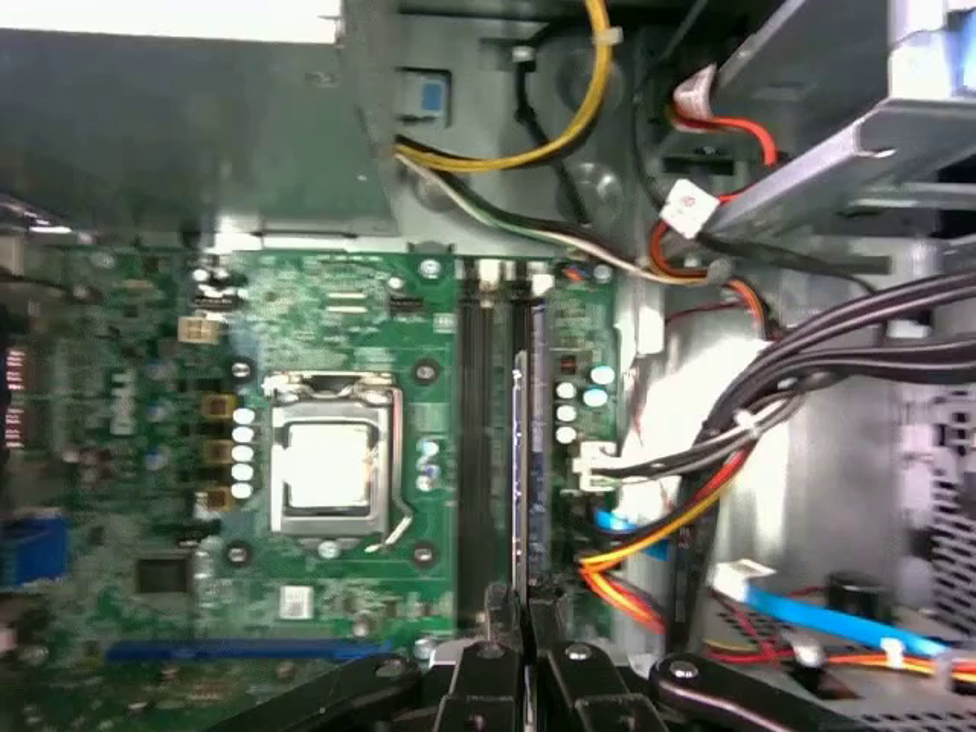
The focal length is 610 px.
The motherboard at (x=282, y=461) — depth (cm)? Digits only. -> 24.1
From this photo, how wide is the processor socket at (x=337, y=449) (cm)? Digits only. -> 5.1
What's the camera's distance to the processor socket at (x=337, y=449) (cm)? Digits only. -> 24.3
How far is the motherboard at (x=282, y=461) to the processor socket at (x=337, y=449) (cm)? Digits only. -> 2.2
